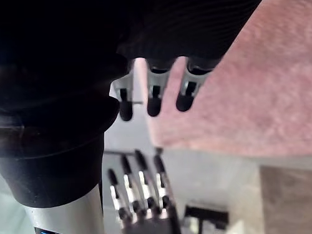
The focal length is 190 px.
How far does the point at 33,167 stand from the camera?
0.058 m

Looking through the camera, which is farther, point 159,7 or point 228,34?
point 228,34

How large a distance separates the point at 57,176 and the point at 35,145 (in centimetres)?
2.2

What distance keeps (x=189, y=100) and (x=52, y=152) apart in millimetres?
141

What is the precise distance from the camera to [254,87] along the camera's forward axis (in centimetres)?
22.6

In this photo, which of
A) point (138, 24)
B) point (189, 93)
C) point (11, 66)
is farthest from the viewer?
point (189, 93)

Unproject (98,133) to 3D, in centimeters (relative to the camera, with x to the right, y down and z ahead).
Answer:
(-2.0, 0.6, 6.4)

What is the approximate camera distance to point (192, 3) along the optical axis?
0.062 m

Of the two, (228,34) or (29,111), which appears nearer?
(29,111)

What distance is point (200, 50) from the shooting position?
0.285 feet

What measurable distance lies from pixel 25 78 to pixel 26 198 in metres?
0.057

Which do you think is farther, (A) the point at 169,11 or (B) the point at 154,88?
(B) the point at 154,88

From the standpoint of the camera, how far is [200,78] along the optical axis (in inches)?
5.68

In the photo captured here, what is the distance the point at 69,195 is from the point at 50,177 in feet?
0.052

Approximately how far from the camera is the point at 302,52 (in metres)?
0.189

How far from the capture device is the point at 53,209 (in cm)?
7.4

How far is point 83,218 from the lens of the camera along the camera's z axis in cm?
8.9

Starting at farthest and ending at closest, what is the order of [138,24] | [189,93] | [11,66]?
[189,93], [138,24], [11,66]

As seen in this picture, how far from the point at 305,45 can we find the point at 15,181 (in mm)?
238

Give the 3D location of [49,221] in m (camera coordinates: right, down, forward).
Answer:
(-0.051, 0.050, 0.081)

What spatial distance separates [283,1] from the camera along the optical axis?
163mm

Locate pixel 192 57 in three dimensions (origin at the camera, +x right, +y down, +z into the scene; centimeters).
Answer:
(1.7, -2.7, 9.2)

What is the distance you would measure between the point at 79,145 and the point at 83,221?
0.058 m
